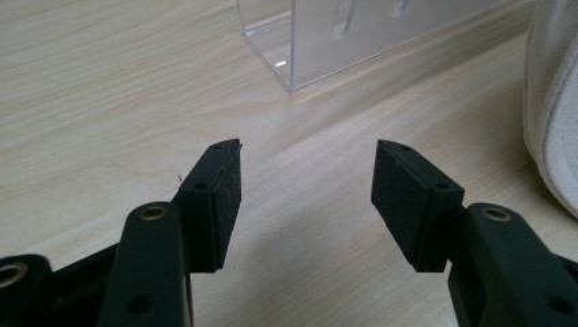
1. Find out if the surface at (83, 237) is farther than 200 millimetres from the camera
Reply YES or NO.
NO
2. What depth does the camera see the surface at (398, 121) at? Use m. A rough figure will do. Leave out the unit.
0.17
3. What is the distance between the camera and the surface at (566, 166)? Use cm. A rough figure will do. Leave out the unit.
13
